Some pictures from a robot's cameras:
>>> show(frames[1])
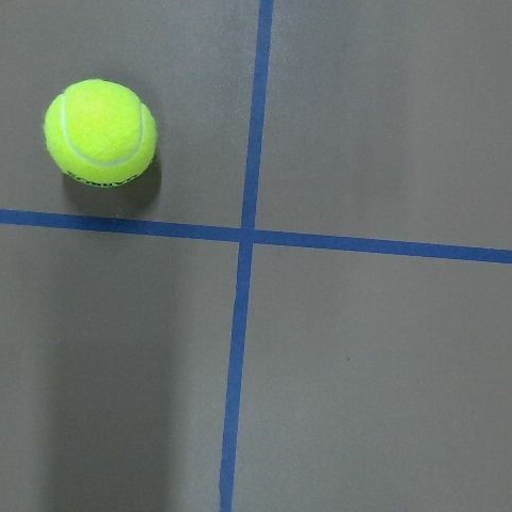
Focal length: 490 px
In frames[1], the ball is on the left.
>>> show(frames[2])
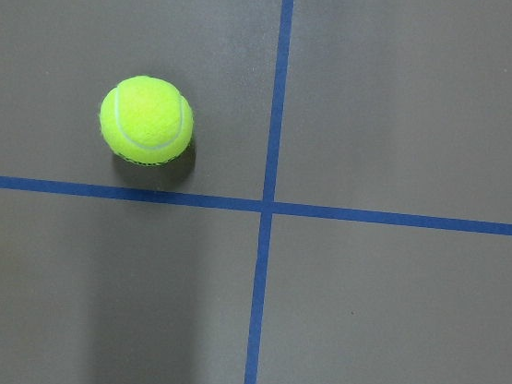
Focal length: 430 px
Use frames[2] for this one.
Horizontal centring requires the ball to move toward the right.
